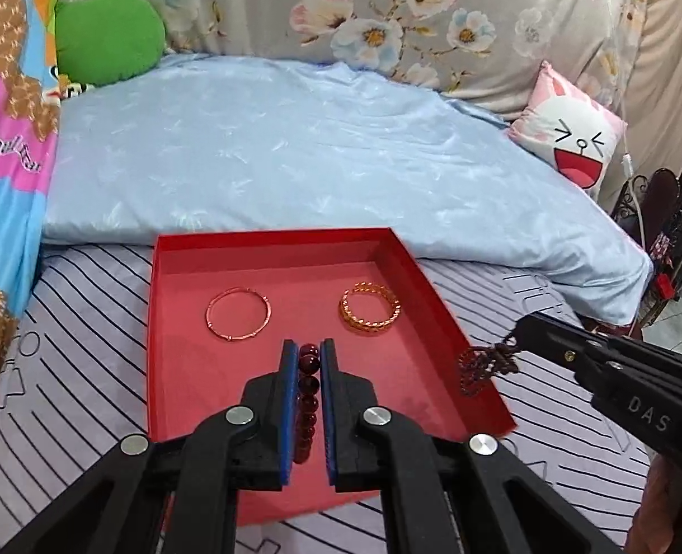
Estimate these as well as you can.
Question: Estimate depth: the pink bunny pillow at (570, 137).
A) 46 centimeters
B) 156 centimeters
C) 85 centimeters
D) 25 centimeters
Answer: C

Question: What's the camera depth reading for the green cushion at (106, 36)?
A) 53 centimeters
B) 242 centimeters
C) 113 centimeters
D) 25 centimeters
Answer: A

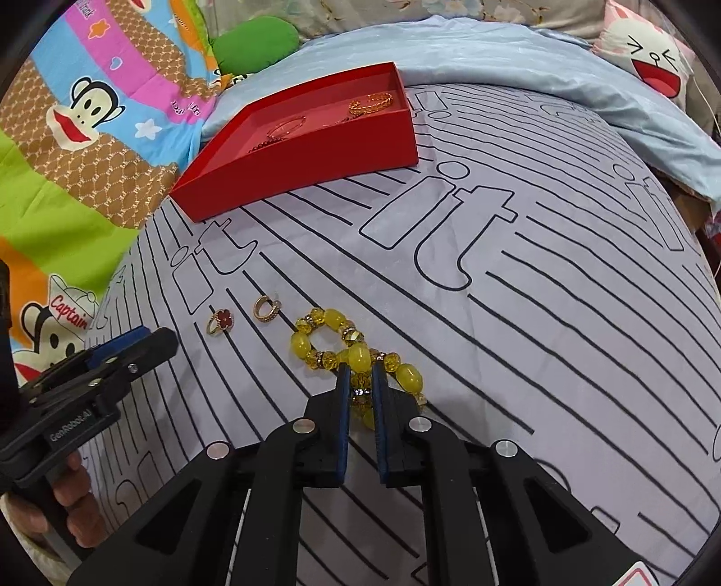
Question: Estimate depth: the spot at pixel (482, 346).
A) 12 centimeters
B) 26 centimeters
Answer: A

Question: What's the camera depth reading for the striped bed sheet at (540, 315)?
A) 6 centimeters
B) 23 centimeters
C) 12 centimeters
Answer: C

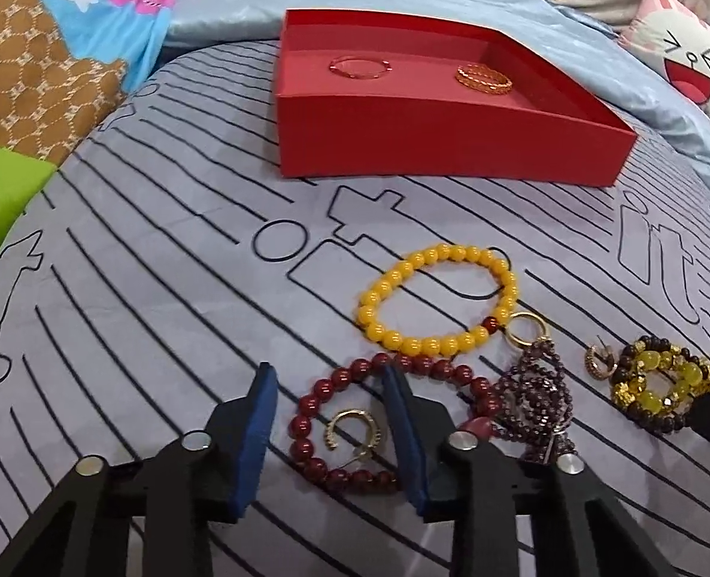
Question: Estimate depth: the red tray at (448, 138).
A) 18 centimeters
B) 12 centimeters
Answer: A

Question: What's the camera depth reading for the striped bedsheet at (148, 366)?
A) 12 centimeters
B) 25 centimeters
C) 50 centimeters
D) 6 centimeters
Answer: A

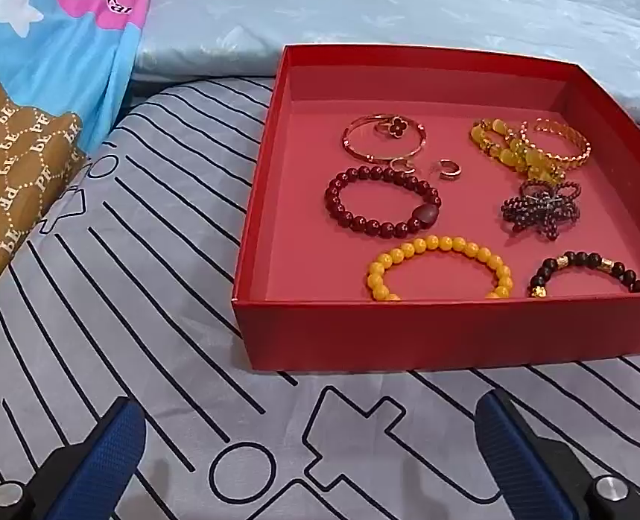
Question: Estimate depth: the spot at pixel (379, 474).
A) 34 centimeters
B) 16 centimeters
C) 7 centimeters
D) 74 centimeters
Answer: B

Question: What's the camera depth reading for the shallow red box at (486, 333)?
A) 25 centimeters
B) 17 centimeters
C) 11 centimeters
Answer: B

